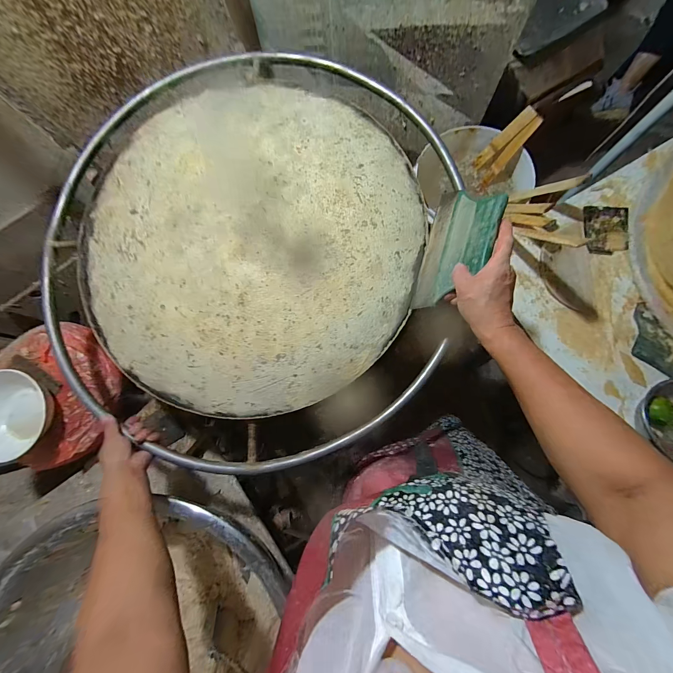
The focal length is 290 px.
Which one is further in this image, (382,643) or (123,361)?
(123,361)

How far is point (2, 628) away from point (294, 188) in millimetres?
952

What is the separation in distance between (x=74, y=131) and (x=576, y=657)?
1.106 metres

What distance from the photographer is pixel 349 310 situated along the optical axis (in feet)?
1.641

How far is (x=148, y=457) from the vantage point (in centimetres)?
49.3

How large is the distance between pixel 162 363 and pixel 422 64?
898 mm

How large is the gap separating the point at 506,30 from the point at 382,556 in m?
0.961

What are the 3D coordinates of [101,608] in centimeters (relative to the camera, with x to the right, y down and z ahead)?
(-23.4, 27.2, 29.0)

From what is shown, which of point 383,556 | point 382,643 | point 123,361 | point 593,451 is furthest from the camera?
point 123,361

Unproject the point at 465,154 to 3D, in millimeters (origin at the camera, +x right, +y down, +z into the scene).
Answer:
(344, -487, 778)

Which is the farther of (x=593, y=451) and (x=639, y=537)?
(x=593, y=451)

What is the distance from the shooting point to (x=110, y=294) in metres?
0.531

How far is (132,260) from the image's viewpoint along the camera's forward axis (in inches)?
21.26

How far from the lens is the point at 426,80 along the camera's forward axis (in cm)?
73.8

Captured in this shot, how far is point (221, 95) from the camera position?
1.904ft

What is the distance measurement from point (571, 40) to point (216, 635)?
1800 mm

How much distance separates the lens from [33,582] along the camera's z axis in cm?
55.5

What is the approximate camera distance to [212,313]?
51.3cm

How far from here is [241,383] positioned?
1.624 feet

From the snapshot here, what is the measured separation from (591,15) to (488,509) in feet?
4.928

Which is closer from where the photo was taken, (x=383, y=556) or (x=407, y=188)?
(x=383, y=556)

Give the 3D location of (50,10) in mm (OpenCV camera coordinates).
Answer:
(-519, -591, 528)

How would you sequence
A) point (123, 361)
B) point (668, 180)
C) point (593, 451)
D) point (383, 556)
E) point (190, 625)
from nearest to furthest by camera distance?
point (383, 556)
point (593, 451)
point (123, 361)
point (190, 625)
point (668, 180)
